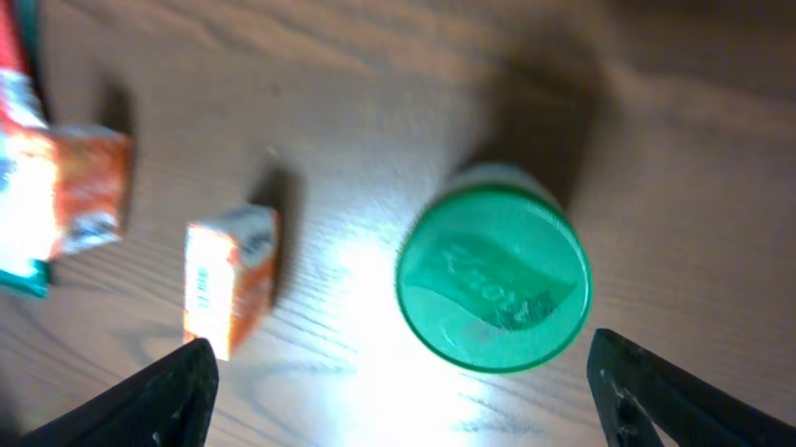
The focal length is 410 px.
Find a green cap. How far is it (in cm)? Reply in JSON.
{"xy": [493, 281], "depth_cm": 13.6}
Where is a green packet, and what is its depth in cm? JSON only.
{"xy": [26, 283], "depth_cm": 30.0}
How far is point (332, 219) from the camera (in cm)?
23.6
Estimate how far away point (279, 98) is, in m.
0.225
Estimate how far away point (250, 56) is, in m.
0.223
